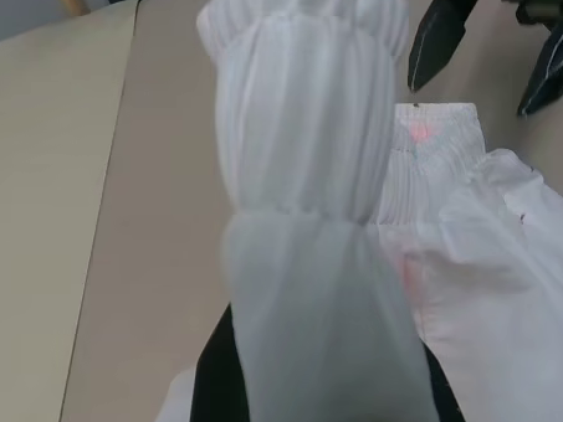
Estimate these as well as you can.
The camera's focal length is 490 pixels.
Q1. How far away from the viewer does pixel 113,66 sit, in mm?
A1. 573 millimeters

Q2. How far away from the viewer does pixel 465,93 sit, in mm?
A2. 387 millimeters

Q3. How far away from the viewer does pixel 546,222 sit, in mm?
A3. 232 millimeters

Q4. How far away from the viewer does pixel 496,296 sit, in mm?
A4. 214 millimeters

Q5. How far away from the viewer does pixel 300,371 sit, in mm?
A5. 76 millimeters

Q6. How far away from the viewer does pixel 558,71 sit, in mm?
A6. 224 millimeters

